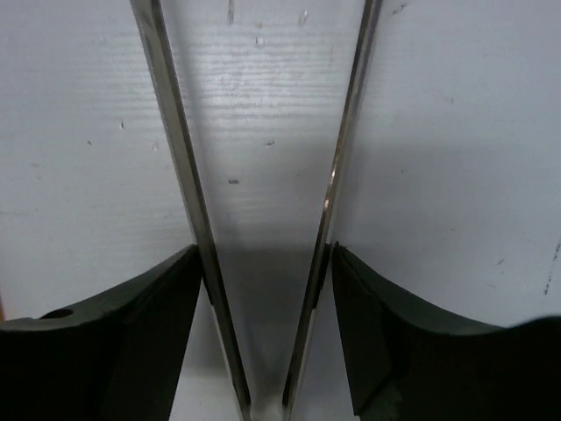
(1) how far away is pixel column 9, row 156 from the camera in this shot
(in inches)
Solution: It's roughly 5.7in from the lens.
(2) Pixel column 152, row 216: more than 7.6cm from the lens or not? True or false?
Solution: true
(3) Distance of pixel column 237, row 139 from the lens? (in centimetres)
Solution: The camera is 14.0cm from pixel column 237, row 139.
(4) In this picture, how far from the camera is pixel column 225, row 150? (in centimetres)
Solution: 14.2cm from the camera.
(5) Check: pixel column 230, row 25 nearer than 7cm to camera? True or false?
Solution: false
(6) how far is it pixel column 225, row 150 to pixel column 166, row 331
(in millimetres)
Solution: About 73mm apart.
